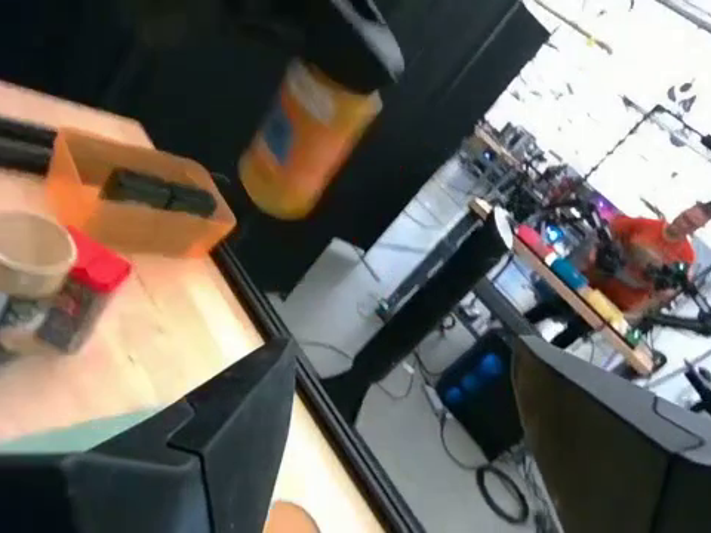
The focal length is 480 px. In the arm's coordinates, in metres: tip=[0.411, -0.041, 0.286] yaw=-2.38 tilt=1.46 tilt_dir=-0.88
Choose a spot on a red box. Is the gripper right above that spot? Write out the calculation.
Red box: at (98, 279)
Spot straight below the gripper: below the image
Gap right in the image ≈ -0.114 m
Gap up in the image ≈ 0.230 m
Image right, in the arm's axes = (cos(yaw), sin(yaw)) = (cos(-2.38), sin(-2.38)) = (-0.724, -0.690)
Image up, in the arm's axes = (-sin(yaw), cos(yaw)) = (0.690, -0.724)
Move = gap right * image right + gap up * image up = -0.114 * (-0.724, -0.690) + 0.230 * (0.690, -0.724) = (0.241, -0.088) m
Target = tip + move = (0.411, -0.041) + (0.241, -0.088) = (0.652, -0.129) m
Distance to move = sqrt(0.241^2 + (-0.088)^2) = 0.257 m
Lined up (within 0.02 m)? 0.257 >= 0.02, so no
